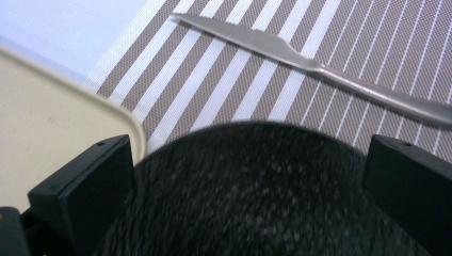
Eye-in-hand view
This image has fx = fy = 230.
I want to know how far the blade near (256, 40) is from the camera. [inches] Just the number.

7.2

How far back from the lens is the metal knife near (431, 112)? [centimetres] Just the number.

16.1

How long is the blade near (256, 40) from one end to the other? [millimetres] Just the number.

105

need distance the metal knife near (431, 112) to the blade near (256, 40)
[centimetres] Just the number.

13.5

